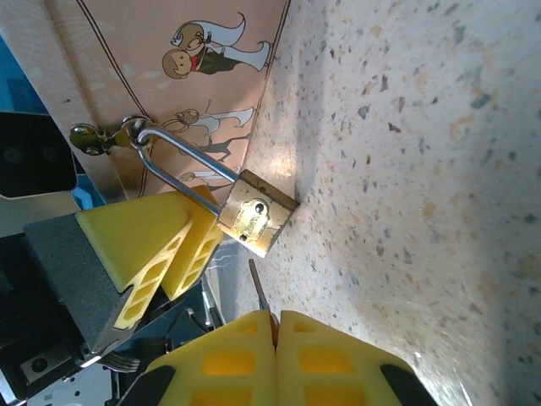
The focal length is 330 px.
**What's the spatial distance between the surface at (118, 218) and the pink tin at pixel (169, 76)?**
5.6 centimeters.

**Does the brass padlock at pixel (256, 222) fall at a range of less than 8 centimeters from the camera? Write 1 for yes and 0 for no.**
0

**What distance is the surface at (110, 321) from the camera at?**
12.4 centimeters.

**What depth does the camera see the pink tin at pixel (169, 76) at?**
12.0 centimeters.

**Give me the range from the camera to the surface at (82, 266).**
12.1 centimeters.

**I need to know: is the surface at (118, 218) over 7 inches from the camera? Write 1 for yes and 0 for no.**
0

